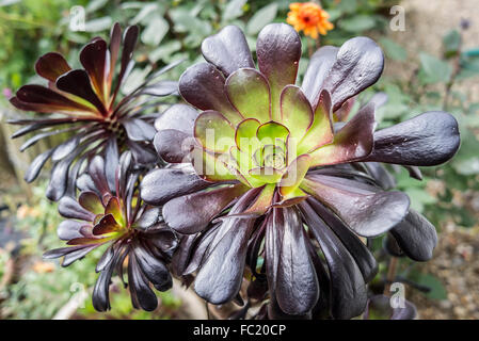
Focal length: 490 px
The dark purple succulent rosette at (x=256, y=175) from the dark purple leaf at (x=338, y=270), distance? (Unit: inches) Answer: ~2.9 inches.
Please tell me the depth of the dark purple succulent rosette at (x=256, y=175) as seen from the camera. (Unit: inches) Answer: ~11.7 inches.
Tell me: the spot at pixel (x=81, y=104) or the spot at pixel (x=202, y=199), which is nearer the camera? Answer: The spot at pixel (x=202, y=199).
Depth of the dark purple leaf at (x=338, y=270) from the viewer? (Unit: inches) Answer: ~11.3 inches.
